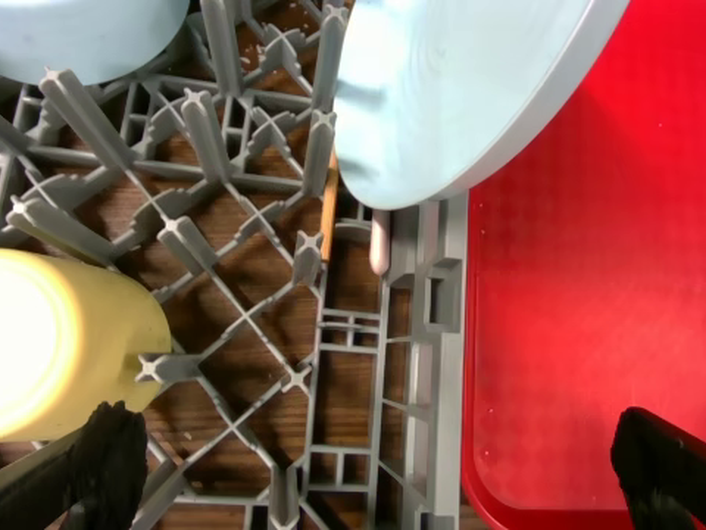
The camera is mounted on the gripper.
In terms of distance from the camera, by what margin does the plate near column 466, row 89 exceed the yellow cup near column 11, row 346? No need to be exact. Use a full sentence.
Taking the yellow cup near column 11, row 346 as the reference, the plate near column 466, row 89 is farther away by 3 cm.

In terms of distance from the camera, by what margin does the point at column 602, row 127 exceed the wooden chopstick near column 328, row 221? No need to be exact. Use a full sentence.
Taking the wooden chopstick near column 328, row 221 as the reference, the point at column 602, row 127 is farther away by 7 cm.

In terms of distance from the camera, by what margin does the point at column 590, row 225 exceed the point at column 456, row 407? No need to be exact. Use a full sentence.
Taking the point at column 456, row 407 as the reference, the point at column 590, row 225 is farther away by 13 cm.

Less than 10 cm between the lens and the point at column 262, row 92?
No.

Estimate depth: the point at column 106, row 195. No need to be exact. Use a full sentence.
From the lens, the point at column 106, row 195 is about 27 cm away.

